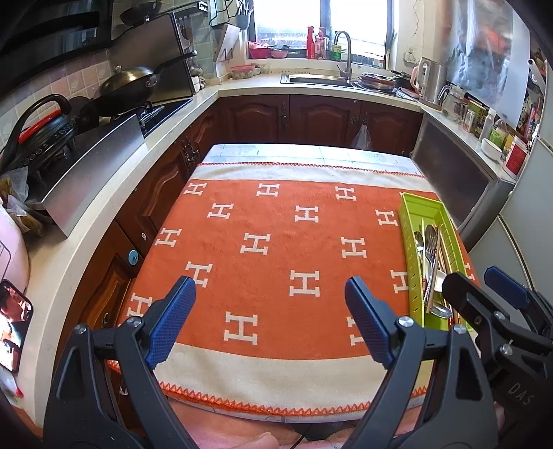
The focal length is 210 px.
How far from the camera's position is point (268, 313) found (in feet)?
0.926

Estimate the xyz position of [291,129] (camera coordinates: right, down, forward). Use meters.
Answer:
(0.103, -0.453, 1.027)

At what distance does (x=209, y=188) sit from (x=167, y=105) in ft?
1.906

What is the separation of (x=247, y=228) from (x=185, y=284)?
11.50 inches

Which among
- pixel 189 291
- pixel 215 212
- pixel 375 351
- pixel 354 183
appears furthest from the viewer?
pixel 354 183

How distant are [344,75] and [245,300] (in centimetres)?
144.0

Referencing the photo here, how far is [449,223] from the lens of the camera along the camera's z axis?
328mm

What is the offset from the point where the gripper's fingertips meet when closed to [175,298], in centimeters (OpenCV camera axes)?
(-4.6, 0.4, -4.0)

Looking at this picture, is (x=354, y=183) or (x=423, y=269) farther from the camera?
(x=354, y=183)

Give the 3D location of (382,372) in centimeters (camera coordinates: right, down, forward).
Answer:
(15.2, 21.2, 20.3)

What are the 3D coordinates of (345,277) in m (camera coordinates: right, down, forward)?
(0.118, 0.096, 0.317)

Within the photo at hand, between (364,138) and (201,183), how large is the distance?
0.899 meters

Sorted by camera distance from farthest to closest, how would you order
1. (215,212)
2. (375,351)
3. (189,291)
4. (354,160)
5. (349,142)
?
(349,142)
(354,160)
(215,212)
(189,291)
(375,351)

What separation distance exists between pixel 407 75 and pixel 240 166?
4.469 ft

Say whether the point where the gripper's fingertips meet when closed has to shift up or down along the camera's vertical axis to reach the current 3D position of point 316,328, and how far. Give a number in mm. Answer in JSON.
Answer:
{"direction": "down", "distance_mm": 119}

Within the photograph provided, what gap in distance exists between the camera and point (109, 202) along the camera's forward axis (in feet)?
1.083

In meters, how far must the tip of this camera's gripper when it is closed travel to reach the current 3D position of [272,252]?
0.228

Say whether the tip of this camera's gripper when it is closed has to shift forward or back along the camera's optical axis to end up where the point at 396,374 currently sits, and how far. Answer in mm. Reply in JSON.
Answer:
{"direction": "back", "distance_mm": 85}

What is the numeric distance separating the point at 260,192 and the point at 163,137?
323 mm

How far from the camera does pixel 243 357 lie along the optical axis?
0.235m

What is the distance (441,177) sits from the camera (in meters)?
0.748

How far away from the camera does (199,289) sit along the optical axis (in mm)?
307

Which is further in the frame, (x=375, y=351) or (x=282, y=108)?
(x=282, y=108)

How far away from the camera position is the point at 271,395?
19.7 centimetres

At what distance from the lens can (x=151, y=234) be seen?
510mm

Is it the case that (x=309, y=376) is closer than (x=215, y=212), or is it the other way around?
(x=309, y=376)

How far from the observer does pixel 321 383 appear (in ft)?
0.674
